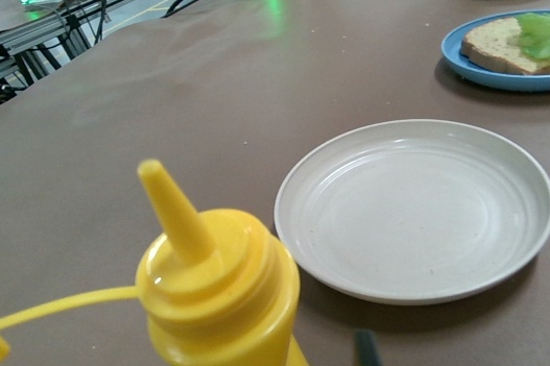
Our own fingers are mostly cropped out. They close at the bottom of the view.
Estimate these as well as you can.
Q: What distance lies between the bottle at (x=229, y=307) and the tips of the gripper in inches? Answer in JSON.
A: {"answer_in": 3.2}
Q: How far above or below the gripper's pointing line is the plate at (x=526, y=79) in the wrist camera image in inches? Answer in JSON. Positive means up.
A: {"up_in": 6.1}
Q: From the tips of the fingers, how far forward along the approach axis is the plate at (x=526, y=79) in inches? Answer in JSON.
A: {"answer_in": 9.8}
